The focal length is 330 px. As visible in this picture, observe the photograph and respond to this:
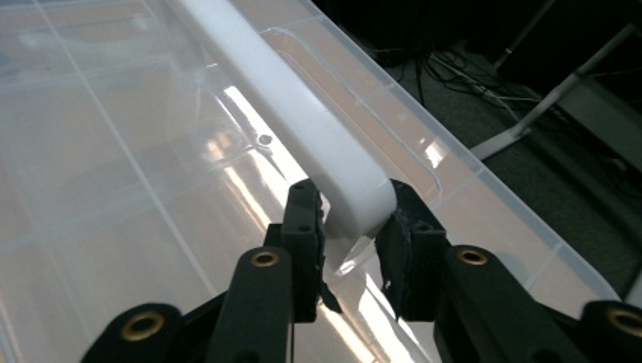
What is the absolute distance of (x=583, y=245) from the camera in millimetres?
1304

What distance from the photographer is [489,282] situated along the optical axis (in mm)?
62

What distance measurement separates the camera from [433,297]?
0.078 metres

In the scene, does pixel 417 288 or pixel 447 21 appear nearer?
pixel 417 288

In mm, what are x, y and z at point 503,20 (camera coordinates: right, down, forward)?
(970, -855, 1730)

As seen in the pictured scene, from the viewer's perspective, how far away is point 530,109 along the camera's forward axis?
170.0 centimetres

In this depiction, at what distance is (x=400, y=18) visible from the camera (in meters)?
1.500

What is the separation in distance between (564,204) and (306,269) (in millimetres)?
1697

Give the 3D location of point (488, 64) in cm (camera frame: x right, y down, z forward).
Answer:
(95.8, -67.0, 186.6)

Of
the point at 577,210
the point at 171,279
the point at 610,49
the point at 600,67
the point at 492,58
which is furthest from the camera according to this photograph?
the point at 492,58

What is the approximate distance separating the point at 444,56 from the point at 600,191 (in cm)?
100.0

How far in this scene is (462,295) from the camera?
0.060 m

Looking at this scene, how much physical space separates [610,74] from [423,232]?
1807 millimetres

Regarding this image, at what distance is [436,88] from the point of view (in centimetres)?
163.8

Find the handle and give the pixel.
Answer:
(303, 127)

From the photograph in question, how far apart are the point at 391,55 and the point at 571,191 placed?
1.040m

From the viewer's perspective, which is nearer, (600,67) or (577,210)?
(600,67)

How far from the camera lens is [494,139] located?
148.4 cm
